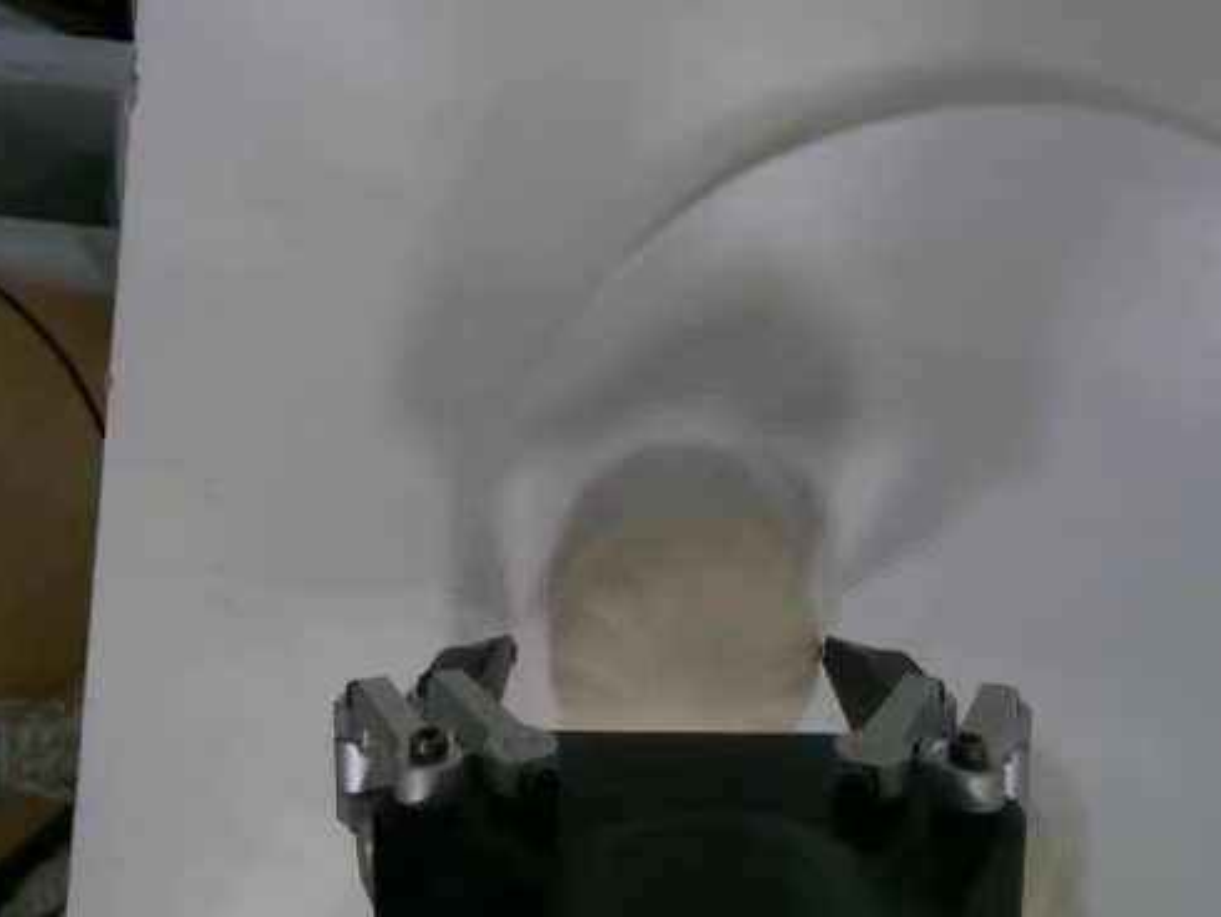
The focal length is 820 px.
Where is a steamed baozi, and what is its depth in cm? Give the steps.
Pixel: (681, 596)
Edges: (544, 588), (813, 588)
Size in the image = 813 − 544 = 269 px
Real size ≈ 8.3 cm
Distance from the camera = focal length × real size / size in the image = 820 × 8.3 / 269 = 25.3 cm
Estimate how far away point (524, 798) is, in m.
0.146
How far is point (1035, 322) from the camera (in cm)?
24.5
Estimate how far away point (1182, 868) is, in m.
0.258
